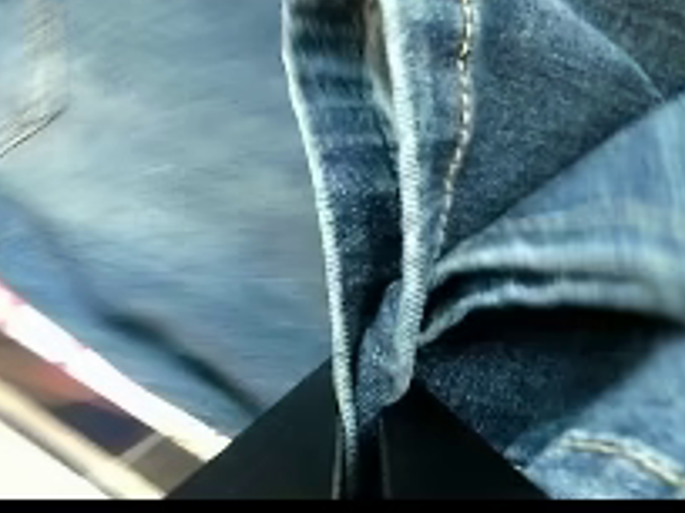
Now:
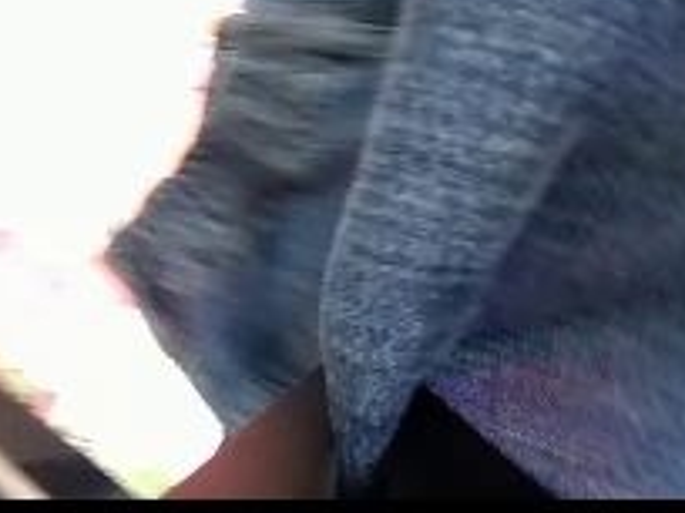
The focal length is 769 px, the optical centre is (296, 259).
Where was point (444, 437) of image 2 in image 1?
on the gripper
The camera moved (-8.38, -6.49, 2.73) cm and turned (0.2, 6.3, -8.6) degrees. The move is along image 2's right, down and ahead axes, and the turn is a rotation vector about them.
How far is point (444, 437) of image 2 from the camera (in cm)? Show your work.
Same point in image 1: it moves with the camera, so can't triangulate
Depth by eye: about 12.2 cm
